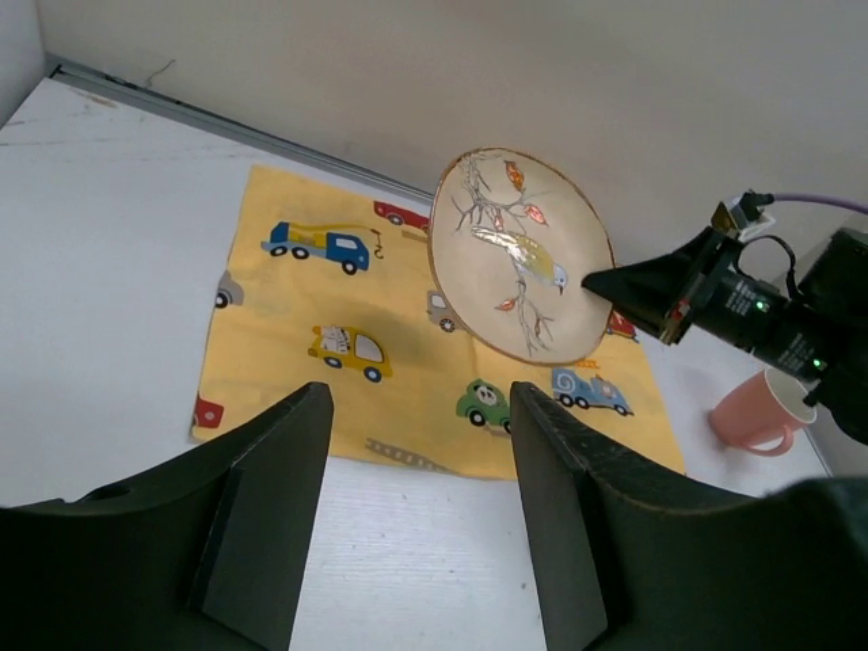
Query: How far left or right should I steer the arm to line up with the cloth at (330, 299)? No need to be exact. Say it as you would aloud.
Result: left eleven centimetres
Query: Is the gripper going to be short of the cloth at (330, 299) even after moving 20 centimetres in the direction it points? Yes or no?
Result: yes
